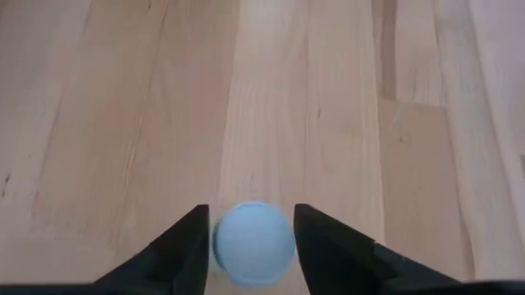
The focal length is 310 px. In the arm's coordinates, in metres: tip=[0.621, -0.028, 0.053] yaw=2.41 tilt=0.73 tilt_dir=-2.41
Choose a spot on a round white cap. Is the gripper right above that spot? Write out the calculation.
Round white cap: at (253, 244)
Going straight down, the gripper lands at: (256, 220)
Gap right in the picture ≈ -0.003 m
Gap up in the picture ≈ -0.010 m
Picture right, in the arm's axes = (cos(yaw), sin(yaw)) = (cos(2.41), sin(2.41)) = (-0.744, 0.668)
Picture up, in the arm's axes = (-sin(yaw), cos(yaw)) = (-0.668, -0.744)
Move = gap right · picture right + gap up · picture up = -0.003 · (-0.744, 0.668) + (-0.010) · (-0.668, -0.744) = (0.009, 0.005) m
New position = tip + move = (0.621, -0.028) + (0.009, 0.005) = (0.630, -0.023) m
Length of the move = √(0.009² + 0.005²) = 0.010 m
Lined up (within 0.02 m)? 0.010 < 0.02, so yes
